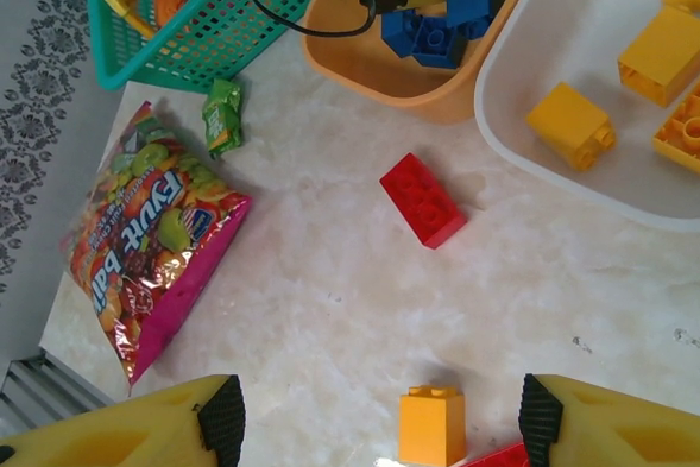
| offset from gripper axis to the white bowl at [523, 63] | 90 millimetres right, 35 millimetres up |
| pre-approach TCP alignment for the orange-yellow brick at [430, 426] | 30 millimetres right, 159 millimetres down |
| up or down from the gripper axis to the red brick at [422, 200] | down |
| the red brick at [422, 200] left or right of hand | right |
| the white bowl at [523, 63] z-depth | 291 millimetres |
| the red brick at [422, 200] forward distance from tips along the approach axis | 235 millimetres |
